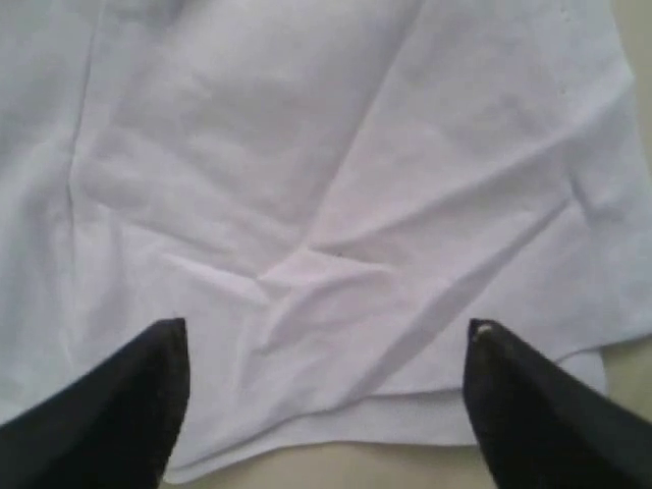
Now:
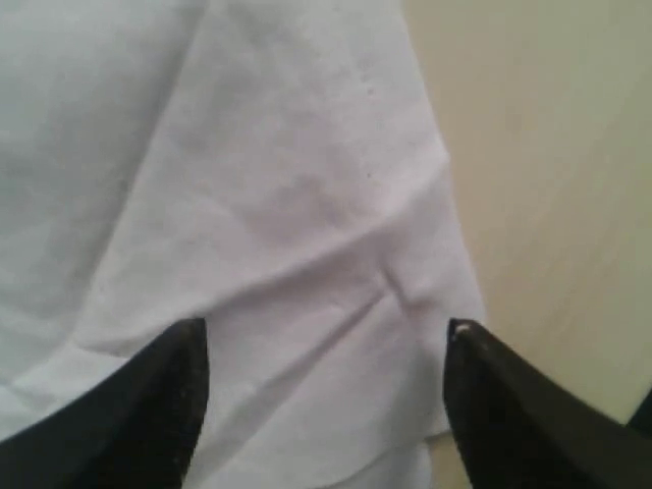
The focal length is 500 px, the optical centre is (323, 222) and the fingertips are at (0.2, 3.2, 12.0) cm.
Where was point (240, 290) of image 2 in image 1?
[445, 198]
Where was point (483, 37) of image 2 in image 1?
out of view
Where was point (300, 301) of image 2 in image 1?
[495, 206]
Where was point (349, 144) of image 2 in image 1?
[548, 65]
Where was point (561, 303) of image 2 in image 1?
out of view
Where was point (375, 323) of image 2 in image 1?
[561, 229]
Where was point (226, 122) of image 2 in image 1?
[446, 57]
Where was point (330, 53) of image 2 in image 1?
out of view
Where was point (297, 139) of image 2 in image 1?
[503, 64]
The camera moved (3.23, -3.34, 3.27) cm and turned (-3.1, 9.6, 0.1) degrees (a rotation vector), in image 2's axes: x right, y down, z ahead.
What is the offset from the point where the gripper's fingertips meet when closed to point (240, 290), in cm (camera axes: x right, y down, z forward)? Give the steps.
Match in image 1: (445, 198)
Lens distortion: small
Without the rotation = (445, 198) rotated by (3.1, -9.6, -0.1) degrees = (359, 172)
Disparity in x = 359 - 240 = 119 px
Pixels from centre = 359 - 323 = 36 px
Depth = (focal length · move right - pixels from centre · move ahead) / disparity = (500 · 3.23 - 36 · 3.27) / 119 = (1615 - 117.72) / 119 = 1497.28 / 119 = 12.6 cm
Right of the camera = (x - centre x) · depth / focal length = (240 - 323) · 12.6 / 500 = -2.1 cm
Down from the camera = (y - centre y) · depth / focal length = (290 - 222) · 12.6 / 500 = 1.7 cm
Offset = (right, down, depth) - fingertips = (-2.1, 1.7, 12.6) - (0.2, 3.2, 12.0) = (-2.3, -1.5, 0.6) cm
Between the fingers? maybe
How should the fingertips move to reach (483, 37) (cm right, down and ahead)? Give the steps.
Match in image 1: out of view, so can't triangulate
Depth by eye ≈ 11.2 cm
Right of the camera = (x - centre x) · depth / focal length = (483 - 323) · 11.2 / 500 = 3.6 cm
Down from the camera = (y - centre y) · depth / focal length = (37 - 222) · 11.2 / 500 = -4.1 cm
Offset = (right, down, depth) - fingertips = (3.6, -4.1, 11.2) - (0.2, 3.2, 12.0) = (3.4, -7.3, -0.8) cm
Between the fingers? no
